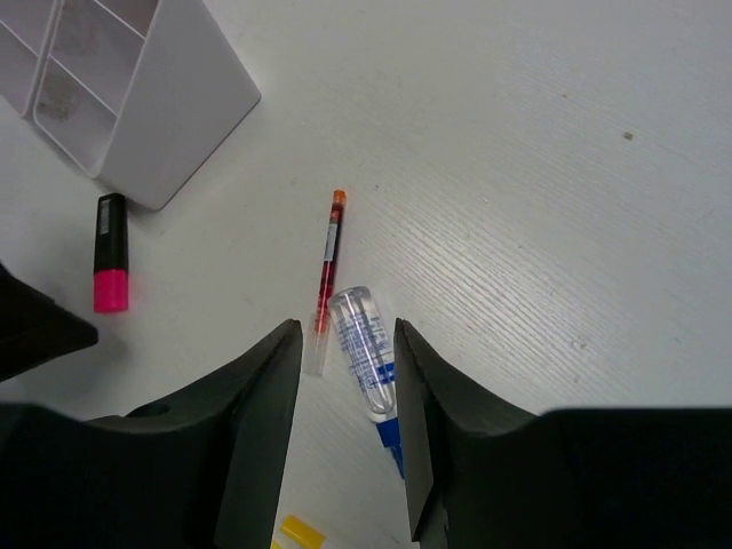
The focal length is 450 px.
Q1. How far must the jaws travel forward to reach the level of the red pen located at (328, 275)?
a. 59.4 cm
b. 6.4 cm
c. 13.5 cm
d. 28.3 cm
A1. c

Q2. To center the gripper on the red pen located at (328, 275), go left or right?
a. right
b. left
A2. b

